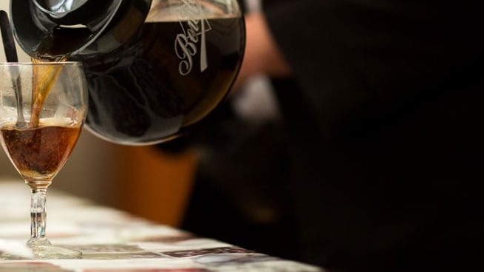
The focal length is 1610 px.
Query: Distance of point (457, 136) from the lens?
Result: 1.71 m.
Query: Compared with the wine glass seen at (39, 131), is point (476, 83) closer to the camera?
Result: Nope.
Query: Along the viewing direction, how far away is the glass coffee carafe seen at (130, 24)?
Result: 1.17 m.
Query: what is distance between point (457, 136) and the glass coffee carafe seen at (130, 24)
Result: 0.67 m.
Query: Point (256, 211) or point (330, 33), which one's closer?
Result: Point (330, 33).
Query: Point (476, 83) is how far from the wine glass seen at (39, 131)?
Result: 0.71 m.
